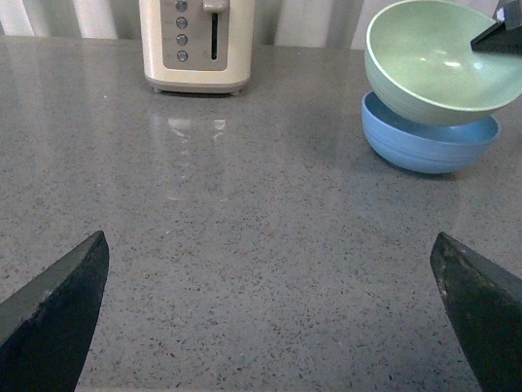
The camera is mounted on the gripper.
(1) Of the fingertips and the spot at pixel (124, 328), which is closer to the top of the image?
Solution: The fingertips.
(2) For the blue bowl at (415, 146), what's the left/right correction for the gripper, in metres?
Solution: 0.164m to the right.
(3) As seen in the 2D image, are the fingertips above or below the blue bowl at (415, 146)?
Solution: Below.
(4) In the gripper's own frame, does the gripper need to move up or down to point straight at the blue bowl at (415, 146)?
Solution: Down.
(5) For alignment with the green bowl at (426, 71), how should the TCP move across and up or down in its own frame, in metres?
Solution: 0.202m to the right, then 0.051m down.
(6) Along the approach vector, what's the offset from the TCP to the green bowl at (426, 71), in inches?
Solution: 13.0in.
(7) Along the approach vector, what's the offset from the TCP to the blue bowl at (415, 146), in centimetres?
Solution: 24.1cm.
